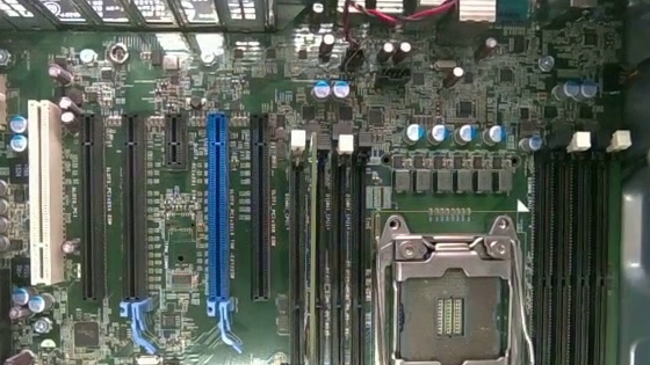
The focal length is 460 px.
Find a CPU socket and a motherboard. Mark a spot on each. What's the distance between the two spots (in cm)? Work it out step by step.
CPU socket: pixel (450, 319), depth ≈ 23.0 cm
Motherboard: pixel (383, 207), depth ≈ 23.0 cm
Difference in the image plane ≈ 6.6 cm
Depth difference = 23.0 − 23.0 = 0.0 cm
Distance = √(difference in the image plane² + depth difference²) = √(6.6² + 0.0²) = 6.6 cm
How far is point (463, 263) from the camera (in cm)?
22.6
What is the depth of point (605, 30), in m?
0.233
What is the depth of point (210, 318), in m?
0.229
